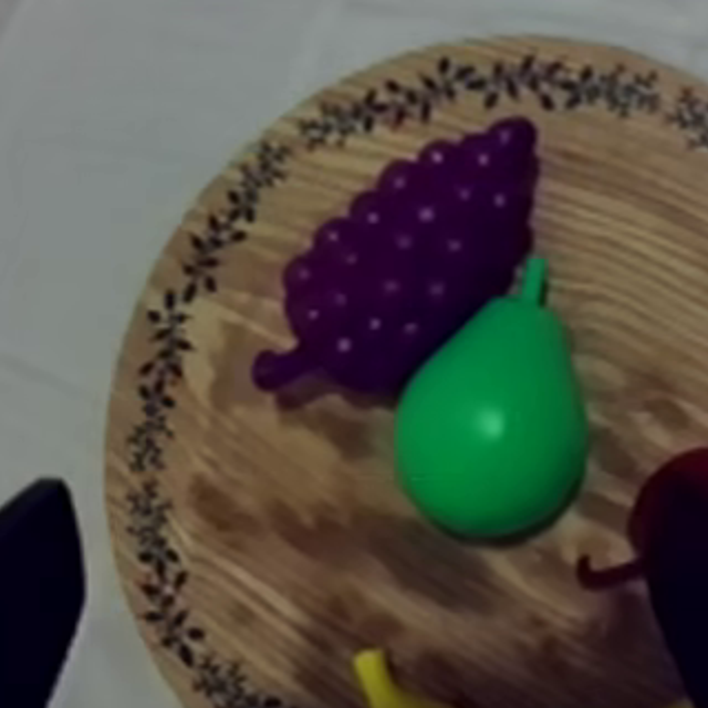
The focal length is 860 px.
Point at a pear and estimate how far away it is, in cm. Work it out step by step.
Pixel: (490, 421)
Opposite edges: (462, 328), (515, 534)
Apparent size = √((515 − 462)² + (534 − 328)²) = 213 px
Physical size ≈ 7.2 cm
Depth = focal length × physical size ÷ apparent size = 860 × 7.2 ÷ 213 = 29.1 cm
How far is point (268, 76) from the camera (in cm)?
42.2
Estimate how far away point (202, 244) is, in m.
0.390
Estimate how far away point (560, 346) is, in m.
0.286
